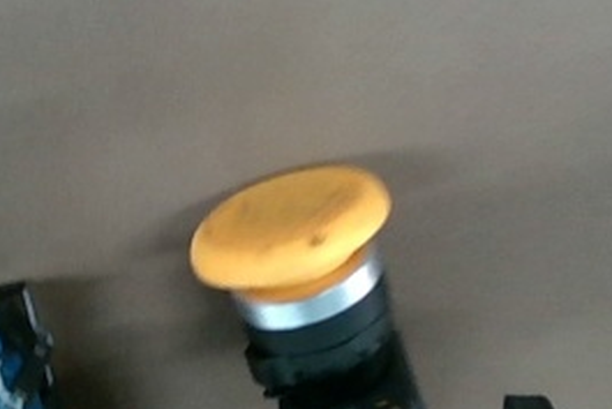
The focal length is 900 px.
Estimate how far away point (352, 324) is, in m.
0.17
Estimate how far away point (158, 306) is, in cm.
19.4
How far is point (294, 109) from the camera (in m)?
0.18
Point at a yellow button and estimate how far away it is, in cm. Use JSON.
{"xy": [289, 227], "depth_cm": 16.7}
